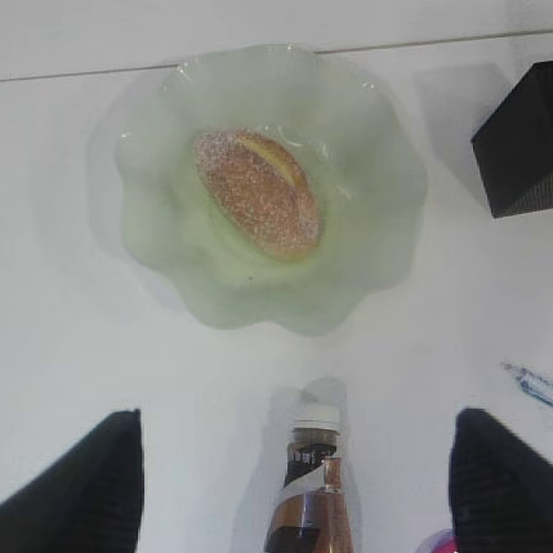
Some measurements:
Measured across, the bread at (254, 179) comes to 6.2 centimeters.
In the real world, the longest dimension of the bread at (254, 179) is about 10.7 centimeters.
